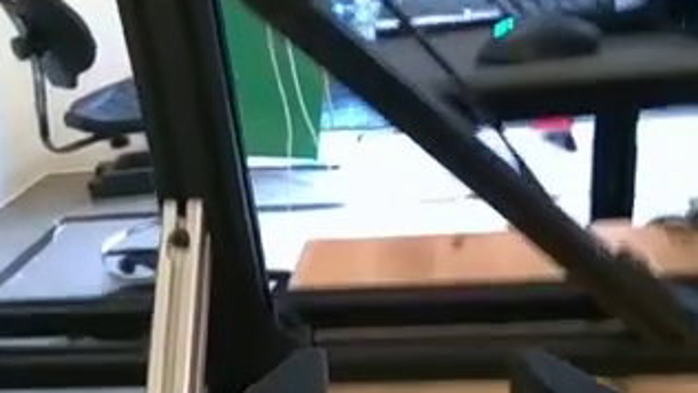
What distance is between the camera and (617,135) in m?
0.708

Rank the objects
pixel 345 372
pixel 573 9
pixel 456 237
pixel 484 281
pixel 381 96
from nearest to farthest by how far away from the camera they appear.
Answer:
pixel 381 96 < pixel 345 372 < pixel 484 281 < pixel 456 237 < pixel 573 9

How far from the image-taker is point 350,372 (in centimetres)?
37.0

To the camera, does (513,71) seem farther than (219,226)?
Yes

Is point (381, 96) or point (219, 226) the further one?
point (219, 226)

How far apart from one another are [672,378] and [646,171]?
0.413 m

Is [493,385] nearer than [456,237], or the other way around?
[493,385]

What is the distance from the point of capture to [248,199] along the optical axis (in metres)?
0.350

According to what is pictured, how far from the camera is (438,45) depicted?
83.7 centimetres

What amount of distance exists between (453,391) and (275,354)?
0.309ft

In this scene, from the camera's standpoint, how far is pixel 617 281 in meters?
0.335

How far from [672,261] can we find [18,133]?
303.8 cm

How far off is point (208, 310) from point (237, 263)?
0.027 m

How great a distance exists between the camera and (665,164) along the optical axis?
0.708 m

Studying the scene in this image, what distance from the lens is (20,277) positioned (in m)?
2.364

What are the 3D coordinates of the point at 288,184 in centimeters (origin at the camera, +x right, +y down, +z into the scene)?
(-23.0, -4.2, 274.4)

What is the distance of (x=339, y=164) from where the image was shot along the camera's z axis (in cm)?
287.4

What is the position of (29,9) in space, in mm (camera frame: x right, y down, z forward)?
(-750, -436, 1722)

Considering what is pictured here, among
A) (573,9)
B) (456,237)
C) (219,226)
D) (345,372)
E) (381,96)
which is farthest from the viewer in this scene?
(573,9)

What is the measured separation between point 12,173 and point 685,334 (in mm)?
3107

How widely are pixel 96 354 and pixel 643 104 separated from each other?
53.1 cm

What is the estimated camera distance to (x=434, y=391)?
0.355 m

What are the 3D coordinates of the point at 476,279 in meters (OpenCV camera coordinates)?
(0.075, 0.050, 0.420)
